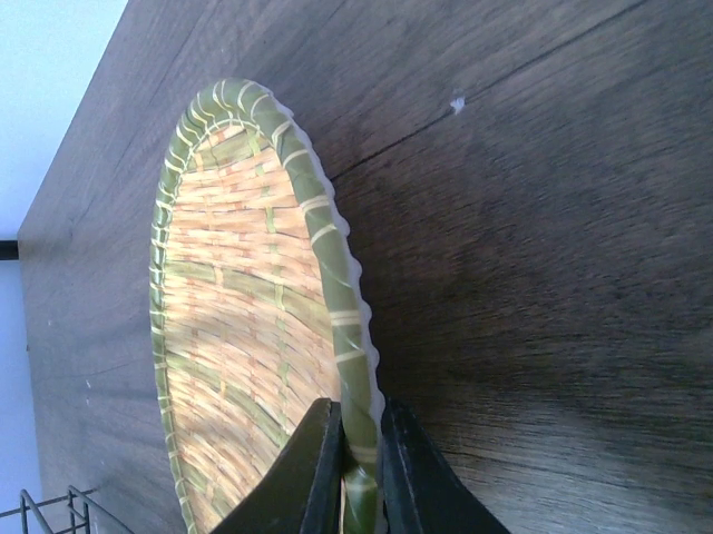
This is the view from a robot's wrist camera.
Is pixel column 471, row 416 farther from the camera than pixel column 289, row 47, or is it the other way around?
pixel column 289, row 47
